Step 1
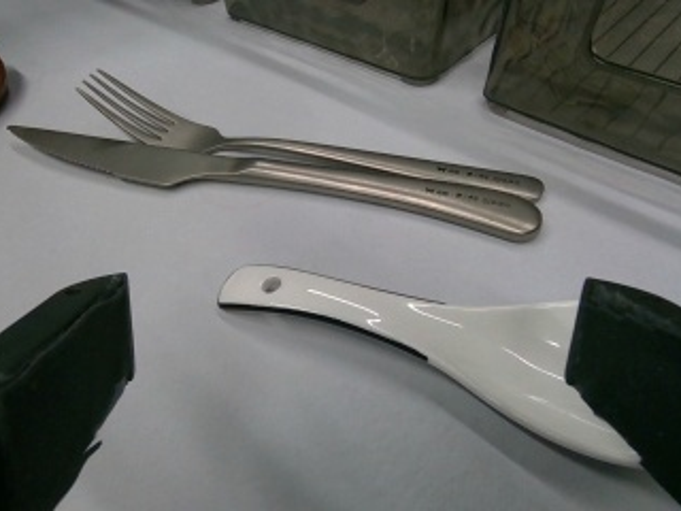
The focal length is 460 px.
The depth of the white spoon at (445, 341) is 5.0 inches.
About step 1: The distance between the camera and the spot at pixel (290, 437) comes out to 4.7 inches.
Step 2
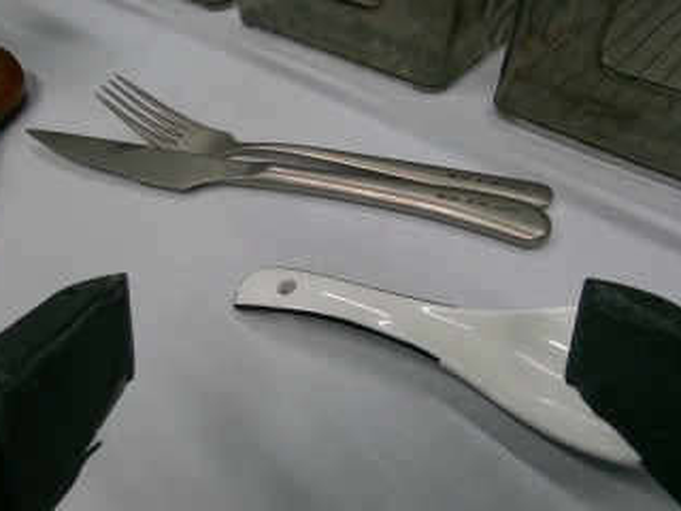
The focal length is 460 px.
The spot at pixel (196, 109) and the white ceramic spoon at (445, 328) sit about 6.5 inches from each other.
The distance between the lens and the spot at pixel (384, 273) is 6.2 inches.
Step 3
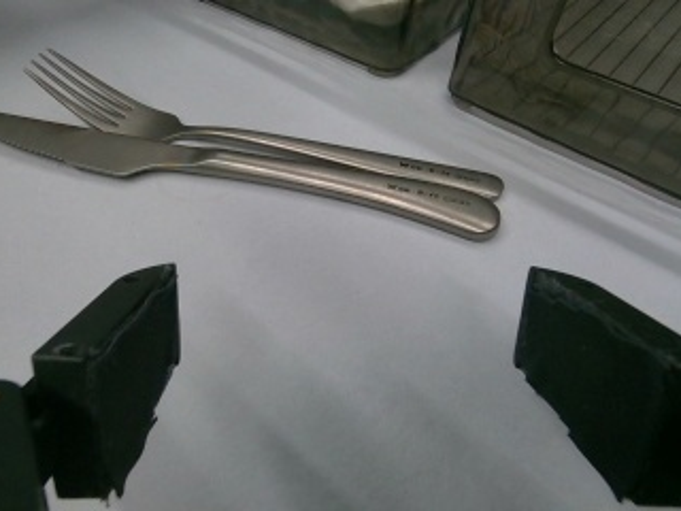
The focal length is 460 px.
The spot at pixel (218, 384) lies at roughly 4.9 inches from the camera.
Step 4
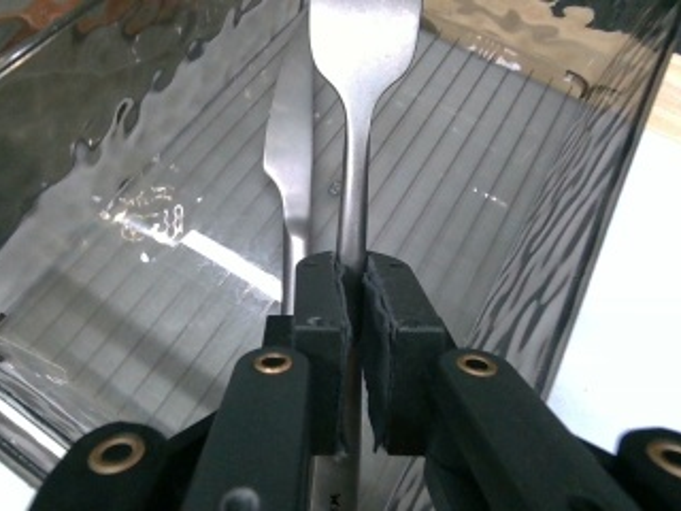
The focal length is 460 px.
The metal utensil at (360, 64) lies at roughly 4.4 inches from the camera.
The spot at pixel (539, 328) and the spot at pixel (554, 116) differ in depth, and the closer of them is the spot at pixel (539, 328).
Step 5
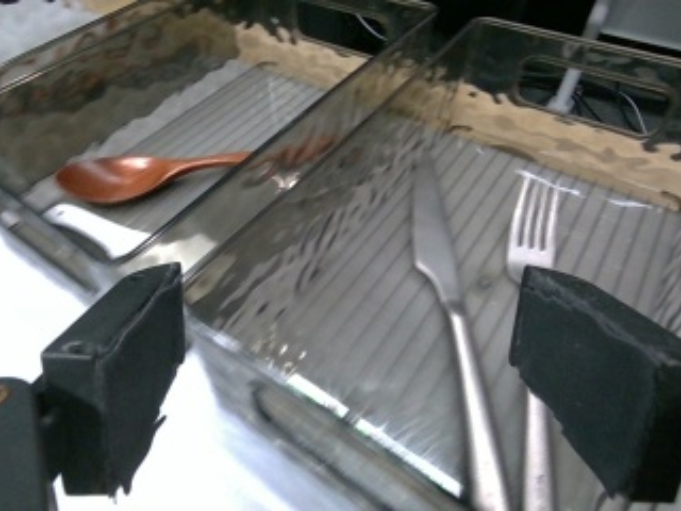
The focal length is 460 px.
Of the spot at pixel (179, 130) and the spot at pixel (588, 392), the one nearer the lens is the spot at pixel (588, 392).
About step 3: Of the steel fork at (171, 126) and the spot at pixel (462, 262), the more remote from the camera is the steel fork at (171, 126).
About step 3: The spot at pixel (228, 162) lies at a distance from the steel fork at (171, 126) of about 1.5 inches.
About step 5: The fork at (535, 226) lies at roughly 10.8 inches from the camera.
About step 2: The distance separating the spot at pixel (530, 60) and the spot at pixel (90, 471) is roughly 8.0 inches.
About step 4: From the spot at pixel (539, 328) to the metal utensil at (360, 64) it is 3.0 inches.
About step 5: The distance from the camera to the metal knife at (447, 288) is 9.5 inches.
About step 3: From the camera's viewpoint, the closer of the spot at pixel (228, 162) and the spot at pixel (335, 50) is the spot at pixel (228, 162).
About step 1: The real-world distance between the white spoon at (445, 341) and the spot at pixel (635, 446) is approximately 2.2 inches.
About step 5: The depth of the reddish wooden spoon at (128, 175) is 10.8 inches.
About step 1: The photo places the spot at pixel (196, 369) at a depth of 5.2 inches.
